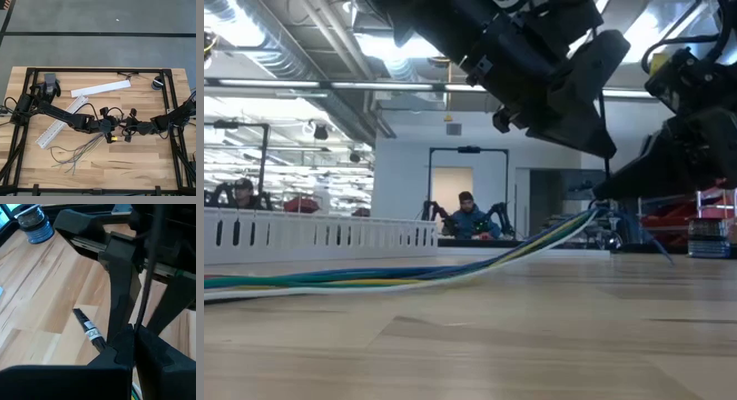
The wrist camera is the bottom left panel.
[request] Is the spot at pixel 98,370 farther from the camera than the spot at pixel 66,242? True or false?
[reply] False
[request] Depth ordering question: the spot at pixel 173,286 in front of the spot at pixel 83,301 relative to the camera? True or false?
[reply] True
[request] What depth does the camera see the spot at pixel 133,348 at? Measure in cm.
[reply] Around 7.5 cm
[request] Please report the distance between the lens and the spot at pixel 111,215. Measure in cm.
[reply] Around 39.7 cm
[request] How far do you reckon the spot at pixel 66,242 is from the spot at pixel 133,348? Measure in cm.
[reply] Around 37.4 cm
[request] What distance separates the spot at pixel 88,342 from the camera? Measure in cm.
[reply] Around 23.6 cm
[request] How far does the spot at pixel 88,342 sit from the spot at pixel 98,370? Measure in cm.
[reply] Around 20.6 cm
